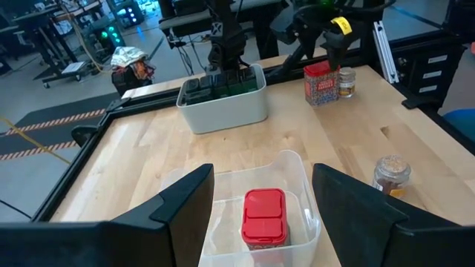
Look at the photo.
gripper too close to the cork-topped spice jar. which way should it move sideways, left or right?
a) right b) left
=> b
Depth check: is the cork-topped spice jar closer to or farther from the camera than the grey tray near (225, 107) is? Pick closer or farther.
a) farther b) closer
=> b
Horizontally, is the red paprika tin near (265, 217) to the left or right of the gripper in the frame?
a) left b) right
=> b
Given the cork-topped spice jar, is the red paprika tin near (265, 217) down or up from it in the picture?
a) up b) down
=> b
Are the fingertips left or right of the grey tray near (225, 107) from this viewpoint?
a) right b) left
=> a
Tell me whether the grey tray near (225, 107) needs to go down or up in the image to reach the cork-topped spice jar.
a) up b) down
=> b
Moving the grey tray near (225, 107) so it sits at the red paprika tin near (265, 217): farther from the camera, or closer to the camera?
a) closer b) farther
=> a
